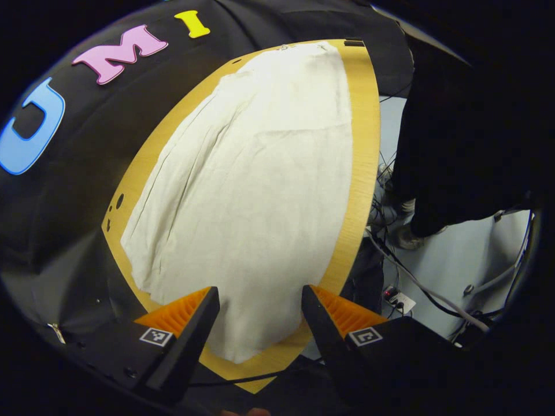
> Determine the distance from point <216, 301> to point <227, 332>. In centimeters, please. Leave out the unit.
7.2
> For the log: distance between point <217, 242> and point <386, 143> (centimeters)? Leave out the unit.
134.2
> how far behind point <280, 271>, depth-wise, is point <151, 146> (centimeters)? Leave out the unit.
29.0
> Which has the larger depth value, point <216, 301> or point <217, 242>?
point <217, 242>
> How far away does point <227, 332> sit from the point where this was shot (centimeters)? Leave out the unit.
15.6
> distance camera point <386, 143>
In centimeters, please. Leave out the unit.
107.5
